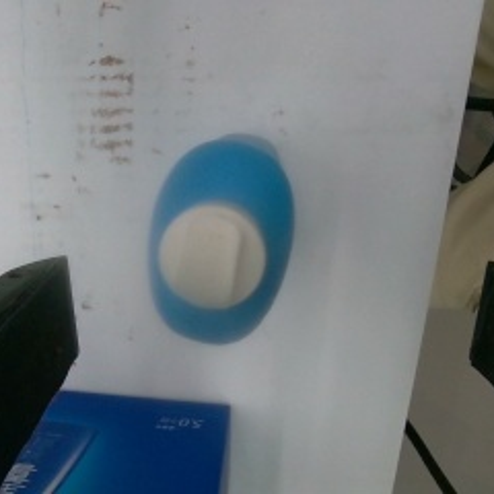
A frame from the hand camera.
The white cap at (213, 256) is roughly 3.1 centimetres across.
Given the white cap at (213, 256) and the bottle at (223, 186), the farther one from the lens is the bottle.
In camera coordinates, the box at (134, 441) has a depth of 30.2 centimetres.
